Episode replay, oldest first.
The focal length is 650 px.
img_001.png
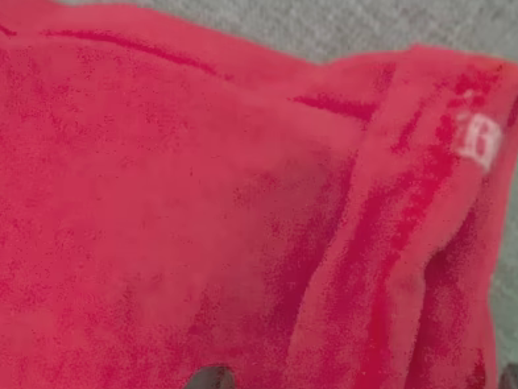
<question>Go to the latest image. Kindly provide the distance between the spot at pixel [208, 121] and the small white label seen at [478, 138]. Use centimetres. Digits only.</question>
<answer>5.1</answer>
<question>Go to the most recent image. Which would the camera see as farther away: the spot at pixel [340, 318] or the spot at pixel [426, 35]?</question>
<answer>spot at pixel [426, 35]</answer>
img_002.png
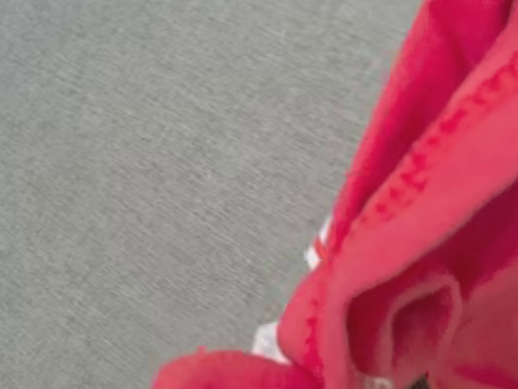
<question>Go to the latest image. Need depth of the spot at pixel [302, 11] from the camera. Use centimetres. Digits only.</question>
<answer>23.5</answer>
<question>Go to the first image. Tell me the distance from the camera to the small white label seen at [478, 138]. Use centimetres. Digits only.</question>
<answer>11.6</answer>
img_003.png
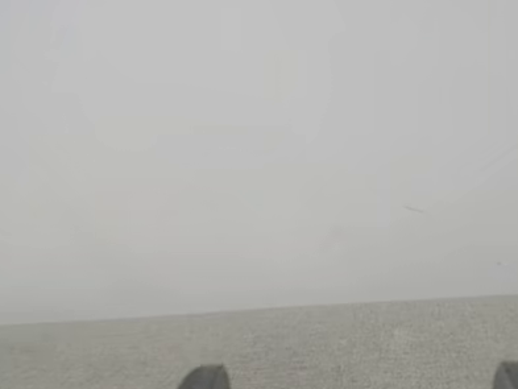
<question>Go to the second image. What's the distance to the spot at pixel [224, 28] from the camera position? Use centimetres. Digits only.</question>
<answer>24.7</answer>
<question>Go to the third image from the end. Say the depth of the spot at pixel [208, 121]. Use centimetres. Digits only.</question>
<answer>13.0</answer>
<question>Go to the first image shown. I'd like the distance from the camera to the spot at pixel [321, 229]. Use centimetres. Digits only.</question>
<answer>12.5</answer>
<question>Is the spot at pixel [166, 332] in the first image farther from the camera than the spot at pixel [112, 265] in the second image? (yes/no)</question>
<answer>No</answer>
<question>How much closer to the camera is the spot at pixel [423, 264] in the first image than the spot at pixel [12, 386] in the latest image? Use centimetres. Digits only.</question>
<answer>32.6</answer>
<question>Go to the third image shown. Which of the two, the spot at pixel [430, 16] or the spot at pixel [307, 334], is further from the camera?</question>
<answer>spot at pixel [430, 16]</answer>
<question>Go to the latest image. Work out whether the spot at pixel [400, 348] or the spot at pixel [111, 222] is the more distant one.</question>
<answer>spot at pixel [111, 222]</answer>
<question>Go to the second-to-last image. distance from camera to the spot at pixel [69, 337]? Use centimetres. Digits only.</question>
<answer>23.6</answer>
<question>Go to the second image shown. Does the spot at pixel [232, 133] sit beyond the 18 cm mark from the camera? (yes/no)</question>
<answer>Yes</answer>
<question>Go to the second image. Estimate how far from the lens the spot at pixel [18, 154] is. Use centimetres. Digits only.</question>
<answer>27.1</answer>
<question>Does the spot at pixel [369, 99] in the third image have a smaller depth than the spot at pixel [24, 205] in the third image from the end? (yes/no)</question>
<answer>No</answer>
